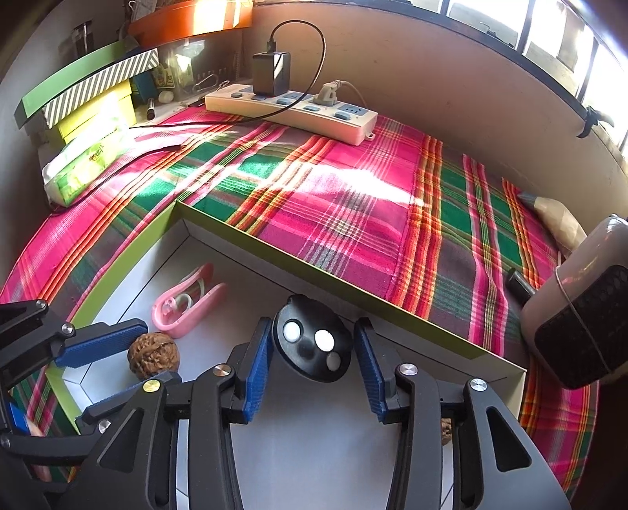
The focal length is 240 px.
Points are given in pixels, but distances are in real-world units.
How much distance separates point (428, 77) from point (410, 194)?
270mm

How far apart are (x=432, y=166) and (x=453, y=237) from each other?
0.119m

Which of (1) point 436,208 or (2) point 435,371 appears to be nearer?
(2) point 435,371

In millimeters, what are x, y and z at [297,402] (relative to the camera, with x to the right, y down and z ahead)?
(-7, 72, 109)

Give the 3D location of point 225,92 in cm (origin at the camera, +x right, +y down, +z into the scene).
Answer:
(-13.4, -26.5, 28.7)

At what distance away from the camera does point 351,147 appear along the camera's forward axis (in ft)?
0.815

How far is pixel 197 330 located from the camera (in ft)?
0.408

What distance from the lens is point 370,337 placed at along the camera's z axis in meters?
0.100

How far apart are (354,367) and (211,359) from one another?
0.256 ft

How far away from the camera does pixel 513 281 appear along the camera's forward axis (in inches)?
6.29

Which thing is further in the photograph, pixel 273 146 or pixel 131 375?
pixel 273 146

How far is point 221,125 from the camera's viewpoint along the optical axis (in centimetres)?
26.8

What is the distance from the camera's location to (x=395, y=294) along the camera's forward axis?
15.0 centimetres

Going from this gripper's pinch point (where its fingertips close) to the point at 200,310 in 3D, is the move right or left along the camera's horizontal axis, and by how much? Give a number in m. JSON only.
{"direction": "left", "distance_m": 0.061}

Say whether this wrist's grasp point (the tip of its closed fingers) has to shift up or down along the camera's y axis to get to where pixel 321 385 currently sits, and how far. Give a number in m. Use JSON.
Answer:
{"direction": "down", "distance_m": 0.028}

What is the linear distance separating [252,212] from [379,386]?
0.149 m

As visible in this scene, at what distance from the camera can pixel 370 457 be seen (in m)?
0.094

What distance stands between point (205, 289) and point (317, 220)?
0.094 m

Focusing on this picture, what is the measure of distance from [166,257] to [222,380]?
0.365ft

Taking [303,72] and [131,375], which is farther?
[303,72]

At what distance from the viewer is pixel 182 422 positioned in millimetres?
96

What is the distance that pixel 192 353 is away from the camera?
117 millimetres

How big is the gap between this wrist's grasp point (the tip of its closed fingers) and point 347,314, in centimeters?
2.0

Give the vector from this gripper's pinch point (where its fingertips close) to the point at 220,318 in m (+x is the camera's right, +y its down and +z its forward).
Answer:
(-0.054, -0.005, 0.001)

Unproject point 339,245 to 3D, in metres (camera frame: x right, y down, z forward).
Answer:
(0.019, -0.012, 0.168)

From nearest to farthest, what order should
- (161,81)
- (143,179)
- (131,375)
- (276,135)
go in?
(131,375) < (143,179) < (276,135) < (161,81)

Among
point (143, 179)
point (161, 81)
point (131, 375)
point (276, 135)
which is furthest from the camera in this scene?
point (161, 81)
